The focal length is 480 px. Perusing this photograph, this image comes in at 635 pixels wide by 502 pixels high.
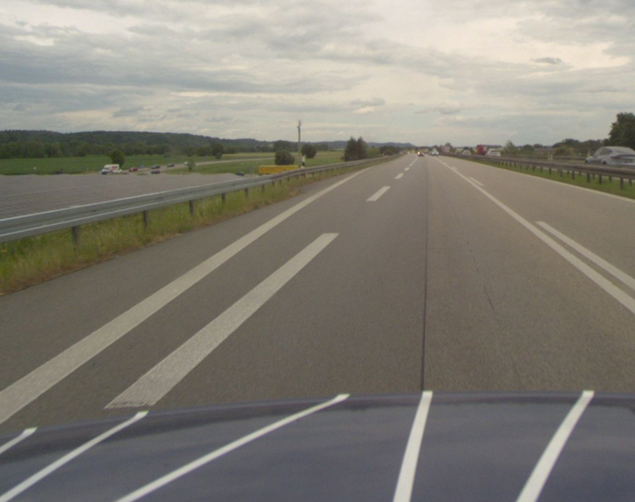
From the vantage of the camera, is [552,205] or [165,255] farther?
[552,205]

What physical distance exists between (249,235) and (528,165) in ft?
79.1

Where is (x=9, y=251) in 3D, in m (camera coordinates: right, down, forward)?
(-3.84, -0.09, 7.38)

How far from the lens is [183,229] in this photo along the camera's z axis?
1056 cm

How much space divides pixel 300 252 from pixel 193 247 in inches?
83.5

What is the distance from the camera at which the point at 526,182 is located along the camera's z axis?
19.3 metres

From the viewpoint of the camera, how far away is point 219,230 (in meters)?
11.3

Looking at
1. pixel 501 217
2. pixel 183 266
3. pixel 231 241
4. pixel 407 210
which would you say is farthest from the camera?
pixel 407 210

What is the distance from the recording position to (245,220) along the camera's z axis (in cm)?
1266

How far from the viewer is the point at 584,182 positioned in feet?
59.3

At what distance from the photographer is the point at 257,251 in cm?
876

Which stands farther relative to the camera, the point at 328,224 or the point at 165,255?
the point at 328,224

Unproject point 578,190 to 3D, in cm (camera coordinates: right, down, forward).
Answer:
(904, -188, 1496)

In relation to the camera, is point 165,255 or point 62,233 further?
point 165,255

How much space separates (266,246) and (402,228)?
282 cm

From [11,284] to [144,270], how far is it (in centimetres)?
152

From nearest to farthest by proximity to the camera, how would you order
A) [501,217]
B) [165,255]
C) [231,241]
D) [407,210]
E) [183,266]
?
[183,266], [165,255], [231,241], [501,217], [407,210]

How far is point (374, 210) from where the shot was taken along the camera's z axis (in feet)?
43.8

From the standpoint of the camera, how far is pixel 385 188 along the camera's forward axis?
20.4 metres

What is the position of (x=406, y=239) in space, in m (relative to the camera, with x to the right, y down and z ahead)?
(1.68, -0.19, 8.87)

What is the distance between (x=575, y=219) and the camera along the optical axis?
946 centimetres

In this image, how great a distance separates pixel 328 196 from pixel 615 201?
9.88 m

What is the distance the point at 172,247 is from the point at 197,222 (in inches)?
81.9
